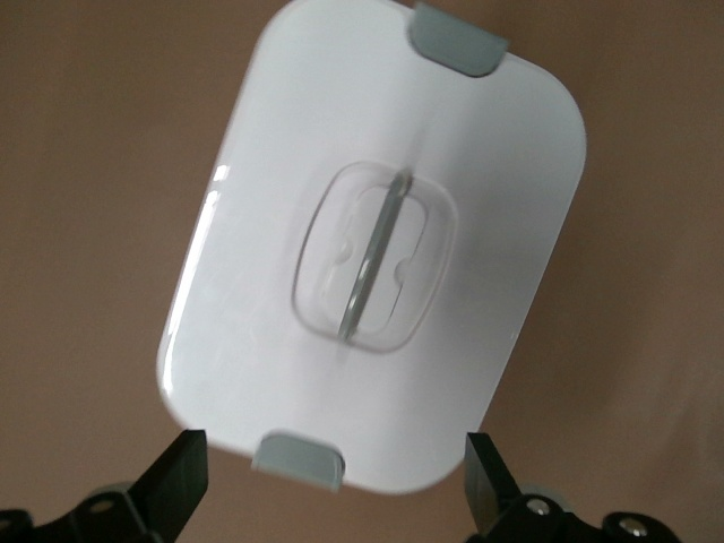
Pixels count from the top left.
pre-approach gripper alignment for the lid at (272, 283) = 52 millimeters to the left, 46 millimeters up.
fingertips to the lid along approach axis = 131 millimeters.
